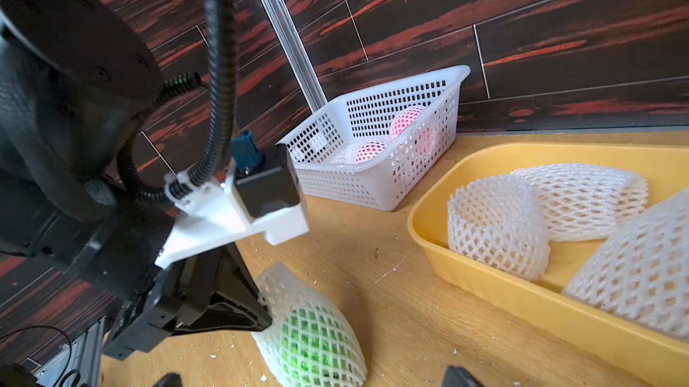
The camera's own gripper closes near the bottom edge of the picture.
**How far are the tips of the gripper jaws from the white basket near [373, 184] (centimetres)?**
33.0 cm

**Distance from the end of the fingers to the yellow tray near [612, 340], please. Use centimetres.**
19.9 cm

